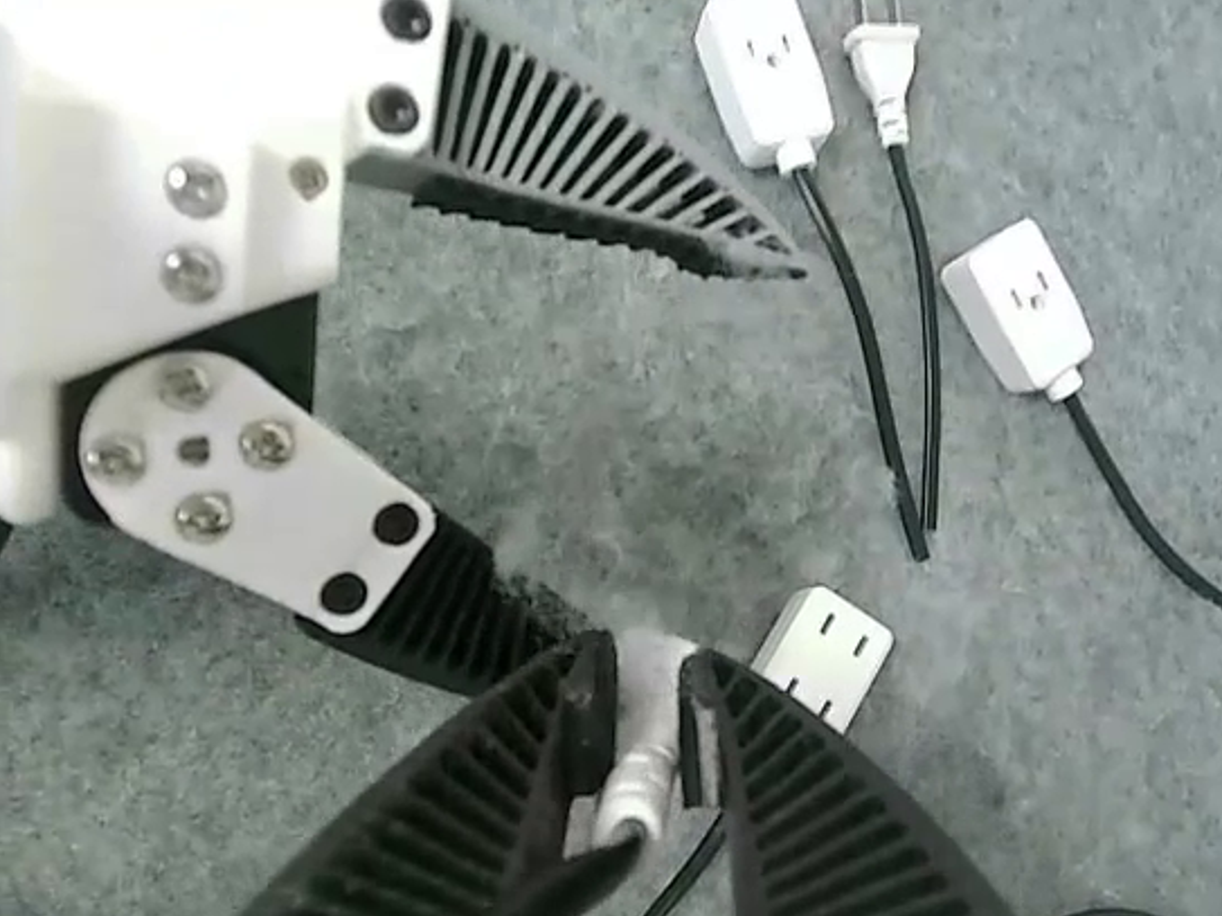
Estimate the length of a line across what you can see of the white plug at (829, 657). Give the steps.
True size ≈ 3.3 cm
Endpoints: (776, 622), (872, 686)
Size in pixels = √((872 − 776)² + (686 − 622)²) = 115 px
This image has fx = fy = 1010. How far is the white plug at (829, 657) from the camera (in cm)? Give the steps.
Depth = focal length × true size ÷ size in pixels = 1010 × 3.3 ÷ 115 = 29.0 cm
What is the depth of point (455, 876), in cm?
9.0
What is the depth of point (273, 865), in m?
0.263
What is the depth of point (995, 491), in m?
0.336
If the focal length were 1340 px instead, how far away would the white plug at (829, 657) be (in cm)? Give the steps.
Depth = focal length × true size ÷ size in pixels = 1340 × 3.3 ÷ 115 = 38.5 cm
